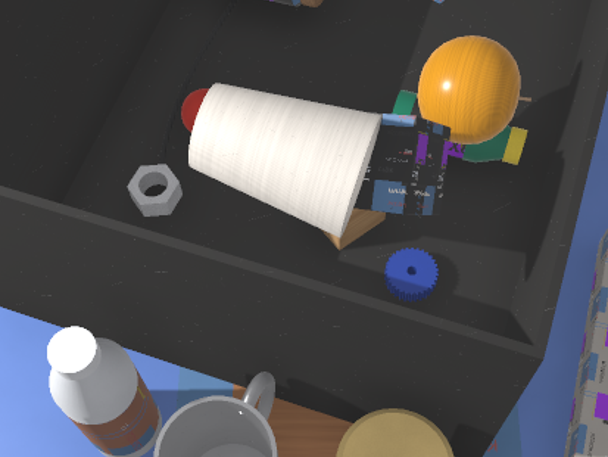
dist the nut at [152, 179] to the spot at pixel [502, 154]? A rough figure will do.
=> ~298 mm
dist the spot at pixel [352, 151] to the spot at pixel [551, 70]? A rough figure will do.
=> ~367 mm
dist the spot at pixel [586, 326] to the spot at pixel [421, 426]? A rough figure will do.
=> ~210 mm
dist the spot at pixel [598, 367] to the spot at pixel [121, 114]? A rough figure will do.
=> ~463 mm
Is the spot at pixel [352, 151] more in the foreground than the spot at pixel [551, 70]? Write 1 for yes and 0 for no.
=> 1
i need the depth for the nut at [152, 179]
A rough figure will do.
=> ~752 mm
